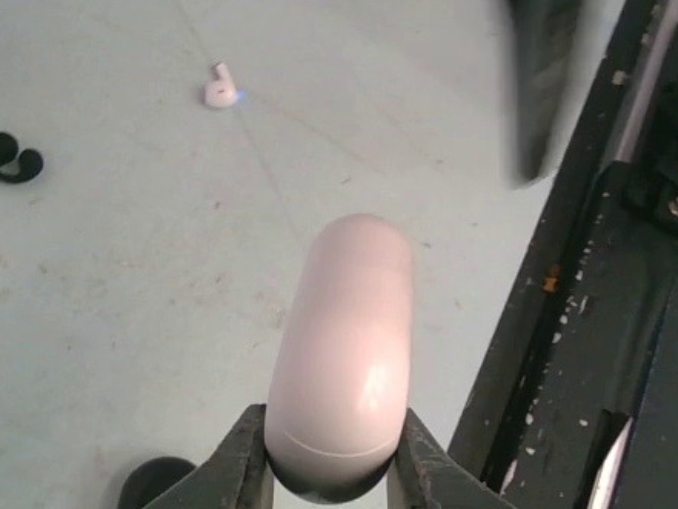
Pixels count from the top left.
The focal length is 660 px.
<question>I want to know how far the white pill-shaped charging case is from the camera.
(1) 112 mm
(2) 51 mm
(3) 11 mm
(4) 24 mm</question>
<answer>(1) 112 mm</answer>
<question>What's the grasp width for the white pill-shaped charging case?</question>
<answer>24 mm</answer>
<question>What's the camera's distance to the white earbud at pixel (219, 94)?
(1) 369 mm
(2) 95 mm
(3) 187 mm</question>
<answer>(1) 369 mm</answer>
